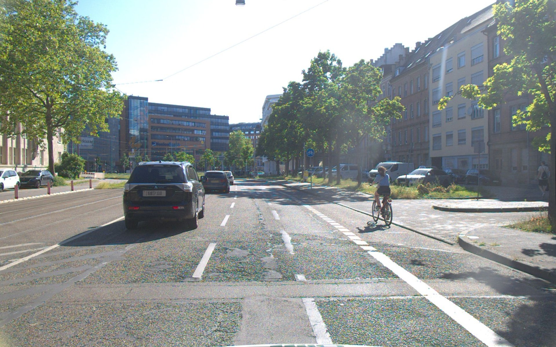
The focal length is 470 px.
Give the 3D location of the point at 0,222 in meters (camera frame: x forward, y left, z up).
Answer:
(14.03, 8.45, -1.47)

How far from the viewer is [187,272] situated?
7.23 metres

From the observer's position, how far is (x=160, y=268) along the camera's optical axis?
24.7 ft

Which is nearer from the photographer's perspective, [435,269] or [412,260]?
[435,269]

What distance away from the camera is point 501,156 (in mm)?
45515

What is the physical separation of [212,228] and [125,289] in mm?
5894

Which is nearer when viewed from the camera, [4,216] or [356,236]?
[356,236]

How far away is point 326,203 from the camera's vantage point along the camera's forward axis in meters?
21.6

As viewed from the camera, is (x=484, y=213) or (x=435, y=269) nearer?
(x=435, y=269)

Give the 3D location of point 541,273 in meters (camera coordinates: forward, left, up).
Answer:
(7.28, -4.03, -1.52)

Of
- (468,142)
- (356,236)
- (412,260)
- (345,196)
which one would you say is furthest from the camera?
(468,142)

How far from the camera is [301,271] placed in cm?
730

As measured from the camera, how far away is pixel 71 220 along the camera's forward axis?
47.2 feet

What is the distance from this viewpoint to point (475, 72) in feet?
162

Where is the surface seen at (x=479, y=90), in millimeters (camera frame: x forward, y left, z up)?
(11849, -4982, 1945)

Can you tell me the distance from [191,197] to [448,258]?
573 centimetres

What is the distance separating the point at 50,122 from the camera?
149ft

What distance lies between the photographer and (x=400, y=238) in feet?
35.7

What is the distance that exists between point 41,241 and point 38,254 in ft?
5.81

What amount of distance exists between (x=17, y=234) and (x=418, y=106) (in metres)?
59.8

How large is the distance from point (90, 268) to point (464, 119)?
50436 millimetres

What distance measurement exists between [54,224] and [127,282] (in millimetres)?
8193

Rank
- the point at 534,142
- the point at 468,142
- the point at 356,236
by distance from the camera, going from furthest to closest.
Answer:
the point at 468,142 > the point at 534,142 > the point at 356,236
